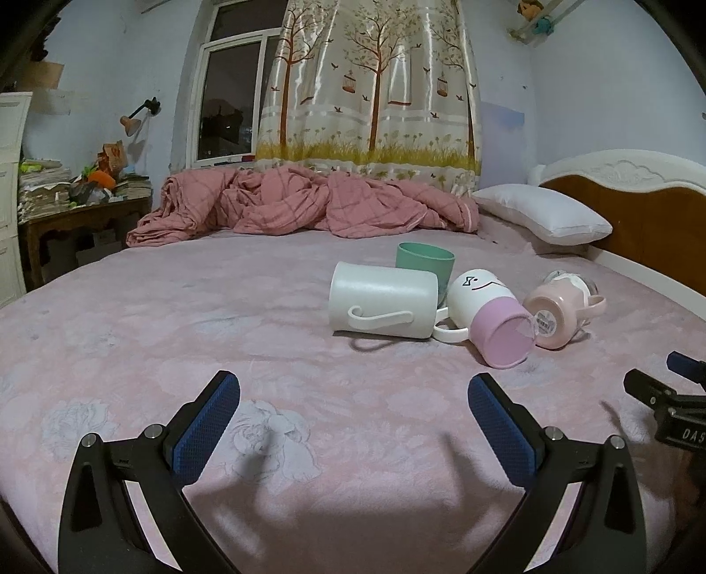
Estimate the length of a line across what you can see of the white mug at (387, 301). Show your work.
Physical span: about 11.0 cm
Opposite edges: (329, 295), (436, 307)
Span in the image = sqrt((436 - 329)^2 + (307 - 295)^2) = 108 px
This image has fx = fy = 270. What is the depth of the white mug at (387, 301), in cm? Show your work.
Distance = focal length * physical span / span in the image = 270 * 11.0 / 108 = 27.5 cm
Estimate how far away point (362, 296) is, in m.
0.274
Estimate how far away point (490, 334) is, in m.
0.223
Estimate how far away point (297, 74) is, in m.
1.064
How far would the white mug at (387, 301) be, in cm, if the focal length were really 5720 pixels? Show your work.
Distance = focal length * physical span / span in the image = 5720 * 11.0 / 108 = 582.6 cm
